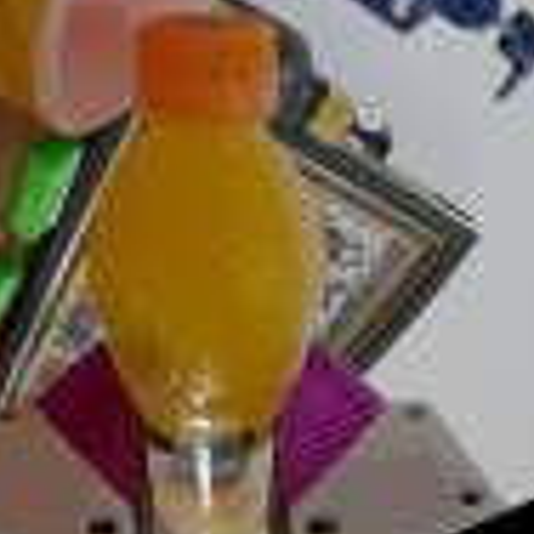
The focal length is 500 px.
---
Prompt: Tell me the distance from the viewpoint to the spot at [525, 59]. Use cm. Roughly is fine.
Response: 23

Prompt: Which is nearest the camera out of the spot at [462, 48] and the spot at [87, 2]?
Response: spot at [87, 2]

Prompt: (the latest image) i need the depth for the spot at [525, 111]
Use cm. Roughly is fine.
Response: 44

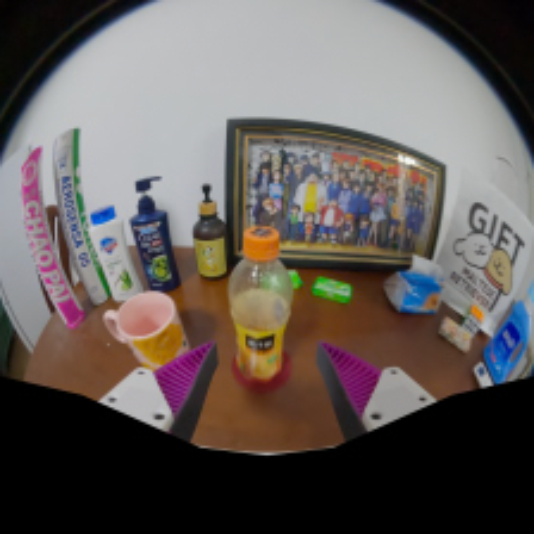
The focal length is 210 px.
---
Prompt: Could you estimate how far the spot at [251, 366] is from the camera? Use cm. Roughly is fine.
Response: 24

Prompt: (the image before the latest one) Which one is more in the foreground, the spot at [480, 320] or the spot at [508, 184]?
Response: spot at [508, 184]

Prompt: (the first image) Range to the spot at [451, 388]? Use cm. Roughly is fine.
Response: 60

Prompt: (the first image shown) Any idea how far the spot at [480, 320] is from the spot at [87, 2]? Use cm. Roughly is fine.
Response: 54

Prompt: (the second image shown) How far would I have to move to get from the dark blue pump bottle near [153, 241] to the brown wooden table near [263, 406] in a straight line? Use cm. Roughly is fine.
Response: 34

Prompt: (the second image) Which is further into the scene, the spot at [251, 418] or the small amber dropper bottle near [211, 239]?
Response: small amber dropper bottle near [211, 239]

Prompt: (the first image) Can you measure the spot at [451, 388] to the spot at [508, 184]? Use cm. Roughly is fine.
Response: 27

